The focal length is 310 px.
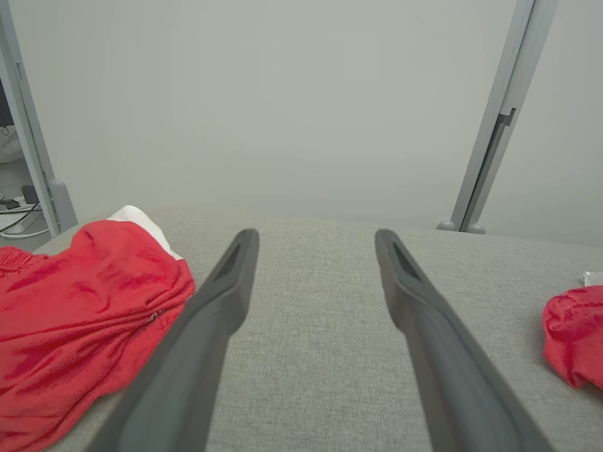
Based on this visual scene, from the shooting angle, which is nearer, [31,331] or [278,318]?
[31,331]

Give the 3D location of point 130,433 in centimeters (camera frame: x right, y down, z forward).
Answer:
(-2.8, 3.4, 5.2)

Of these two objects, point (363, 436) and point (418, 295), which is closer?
point (418, 295)

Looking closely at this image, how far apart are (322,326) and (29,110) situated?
0.85 m

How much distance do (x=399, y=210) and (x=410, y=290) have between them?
0.66 metres

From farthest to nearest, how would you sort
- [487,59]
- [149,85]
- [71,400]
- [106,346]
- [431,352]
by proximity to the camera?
1. [149,85]
2. [487,59]
3. [106,346]
4. [71,400]
5. [431,352]

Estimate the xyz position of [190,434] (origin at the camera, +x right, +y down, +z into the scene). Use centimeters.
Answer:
(-2.0, 3.7, 5.7)

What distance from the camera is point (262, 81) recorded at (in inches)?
23.91

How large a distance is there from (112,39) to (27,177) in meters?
1.14

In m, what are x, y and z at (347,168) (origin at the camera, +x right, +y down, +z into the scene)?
(0.102, -0.126, 0.668)

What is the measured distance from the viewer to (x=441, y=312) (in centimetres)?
7.0

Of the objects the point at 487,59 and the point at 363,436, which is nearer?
the point at 363,436

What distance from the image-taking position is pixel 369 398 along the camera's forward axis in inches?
7.69

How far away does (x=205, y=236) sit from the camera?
37.3cm

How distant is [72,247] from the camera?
0.26m

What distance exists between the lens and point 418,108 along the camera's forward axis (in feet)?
1.92

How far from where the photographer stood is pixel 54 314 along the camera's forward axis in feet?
0.64

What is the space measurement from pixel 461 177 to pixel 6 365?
0.71 m

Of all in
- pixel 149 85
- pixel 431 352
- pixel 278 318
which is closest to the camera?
pixel 431 352

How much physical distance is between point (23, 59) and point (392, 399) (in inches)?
35.90

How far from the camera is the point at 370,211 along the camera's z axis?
2.325 ft

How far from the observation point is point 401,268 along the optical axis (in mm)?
85

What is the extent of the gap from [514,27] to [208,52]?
1.854 ft
